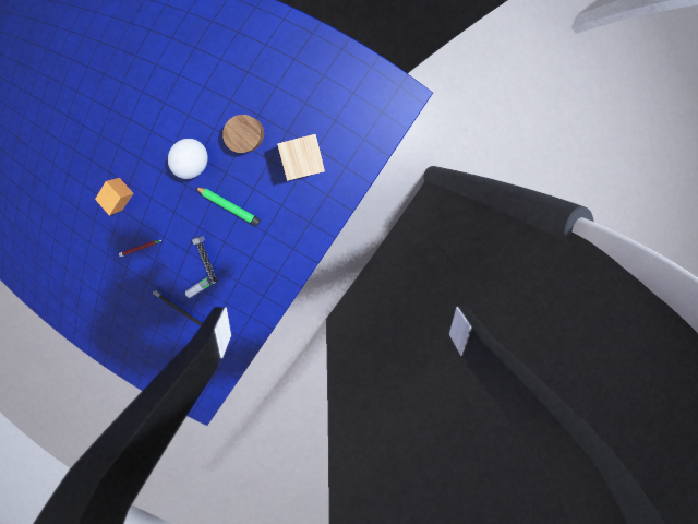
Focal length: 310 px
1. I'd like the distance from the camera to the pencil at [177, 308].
46.2cm
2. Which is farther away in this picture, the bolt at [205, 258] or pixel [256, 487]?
pixel [256, 487]
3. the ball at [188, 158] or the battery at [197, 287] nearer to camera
the ball
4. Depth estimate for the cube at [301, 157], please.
35.9cm
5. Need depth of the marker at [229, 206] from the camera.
40.7cm
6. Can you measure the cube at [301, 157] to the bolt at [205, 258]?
21.3cm
